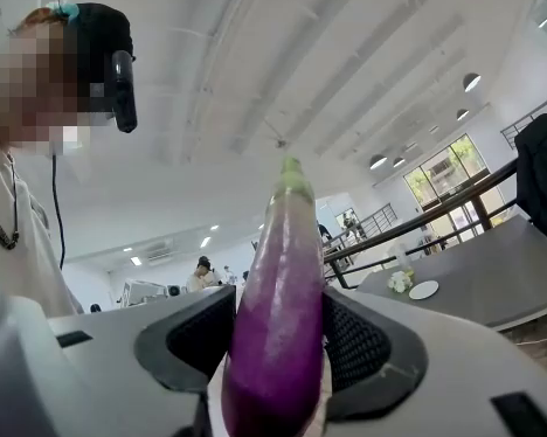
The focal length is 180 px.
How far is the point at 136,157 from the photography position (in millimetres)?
2498

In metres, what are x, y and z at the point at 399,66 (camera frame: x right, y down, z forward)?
(2.993, -3.583, 2.762)

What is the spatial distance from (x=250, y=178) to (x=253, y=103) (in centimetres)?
153.6

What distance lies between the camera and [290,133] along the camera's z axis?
13.670 ft

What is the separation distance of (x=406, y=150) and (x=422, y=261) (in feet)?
23.06

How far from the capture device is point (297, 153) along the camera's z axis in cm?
493.6

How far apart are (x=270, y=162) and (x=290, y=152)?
0.91 m

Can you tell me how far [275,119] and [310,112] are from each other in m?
0.88

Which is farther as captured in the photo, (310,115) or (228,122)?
(310,115)

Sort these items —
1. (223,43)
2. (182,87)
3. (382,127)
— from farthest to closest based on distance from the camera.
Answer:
1. (382,127)
2. (182,87)
3. (223,43)

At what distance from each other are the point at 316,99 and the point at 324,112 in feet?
1.68

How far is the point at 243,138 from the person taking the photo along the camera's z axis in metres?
3.40

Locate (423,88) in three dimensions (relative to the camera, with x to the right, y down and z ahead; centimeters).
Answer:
(451.3, -383.3, 347.0)

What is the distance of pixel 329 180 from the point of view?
541.3 cm

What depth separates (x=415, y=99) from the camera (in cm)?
383.3

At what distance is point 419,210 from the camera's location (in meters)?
6.54

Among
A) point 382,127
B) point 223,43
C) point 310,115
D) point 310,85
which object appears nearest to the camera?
point 223,43

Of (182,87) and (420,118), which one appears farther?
(420,118)

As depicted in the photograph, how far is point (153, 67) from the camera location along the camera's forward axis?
141.0cm

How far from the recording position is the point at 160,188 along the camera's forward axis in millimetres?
2670

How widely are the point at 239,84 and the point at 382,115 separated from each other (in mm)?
4619

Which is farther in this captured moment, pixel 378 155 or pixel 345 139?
pixel 345 139

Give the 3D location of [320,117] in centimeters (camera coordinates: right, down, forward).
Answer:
(117.1, -249.8, 388.7)
